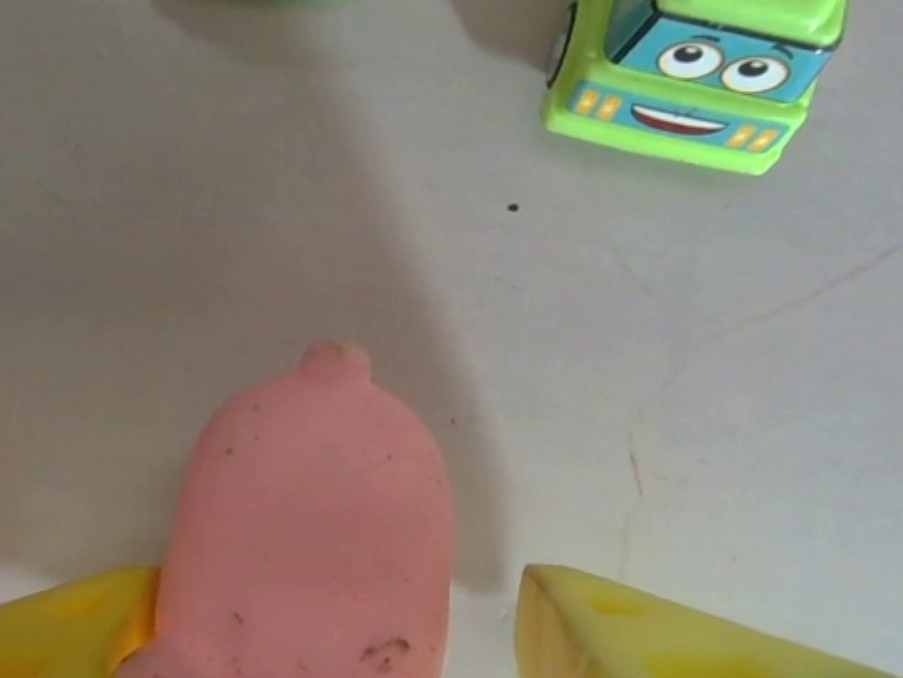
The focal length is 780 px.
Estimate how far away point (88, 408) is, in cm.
10.1
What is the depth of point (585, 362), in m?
0.102
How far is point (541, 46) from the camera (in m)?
0.107
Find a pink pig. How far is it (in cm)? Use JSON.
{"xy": [293, 657], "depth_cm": 7.2}
